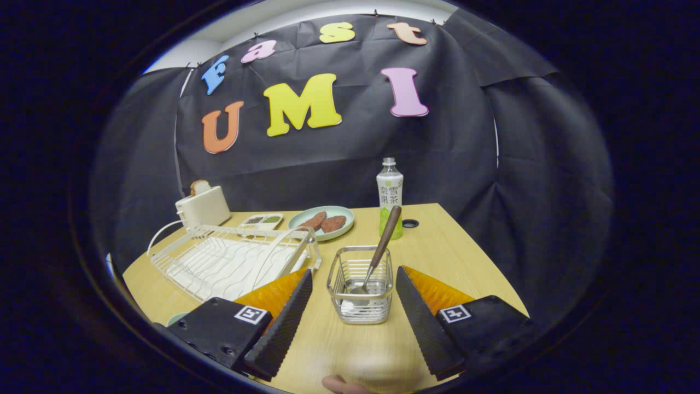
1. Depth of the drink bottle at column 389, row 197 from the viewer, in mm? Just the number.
376
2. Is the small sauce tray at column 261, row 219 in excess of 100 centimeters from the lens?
No.
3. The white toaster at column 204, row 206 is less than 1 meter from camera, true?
Yes.
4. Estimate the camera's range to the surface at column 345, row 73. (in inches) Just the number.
22.3
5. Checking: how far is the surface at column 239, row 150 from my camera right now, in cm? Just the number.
69.5
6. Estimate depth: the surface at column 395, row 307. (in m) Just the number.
0.209
